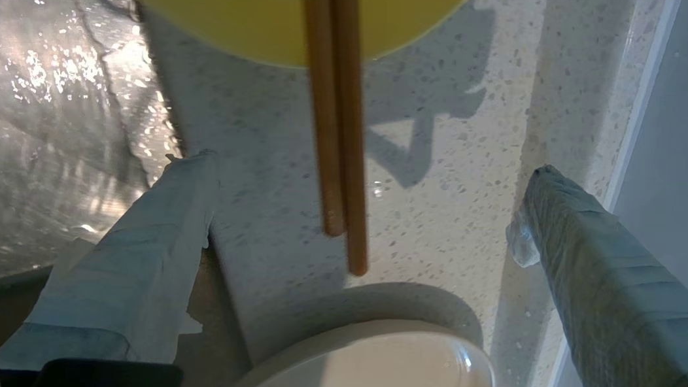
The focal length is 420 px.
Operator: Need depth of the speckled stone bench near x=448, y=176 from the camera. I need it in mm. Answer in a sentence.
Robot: The estimated depth of the speckled stone bench near x=448, y=176 from the camera is 212 mm.
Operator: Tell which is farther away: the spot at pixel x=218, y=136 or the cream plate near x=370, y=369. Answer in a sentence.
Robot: Out of the spot at pixel x=218, y=136 and the cream plate near x=370, y=369, the one further from the camera is the cream plate near x=370, y=369.
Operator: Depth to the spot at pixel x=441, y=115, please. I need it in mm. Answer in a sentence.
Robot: The depth at the spot at pixel x=441, y=115 is 198 mm.
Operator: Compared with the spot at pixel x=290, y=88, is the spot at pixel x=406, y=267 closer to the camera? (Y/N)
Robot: N
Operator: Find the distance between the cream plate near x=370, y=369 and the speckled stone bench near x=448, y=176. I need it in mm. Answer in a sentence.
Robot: The 3D distance between the cream plate near x=370, y=369 and the speckled stone bench near x=448, y=176 comes to 127 mm.
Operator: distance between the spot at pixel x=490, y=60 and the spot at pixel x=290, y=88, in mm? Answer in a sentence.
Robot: The direct distance between the spot at pixel x=490, y=60 and the spot at pixel x=290, y=88 works out to 91 mm.
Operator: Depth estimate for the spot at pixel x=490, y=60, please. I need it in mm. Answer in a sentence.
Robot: From the viewpoint of this photo, the spot at pixel x=490, y=60 is 192 mm away.
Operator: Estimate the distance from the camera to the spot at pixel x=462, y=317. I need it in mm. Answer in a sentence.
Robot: In this image, the depth of the spot at pixel x=462, y=317 is roughly 255 mm.
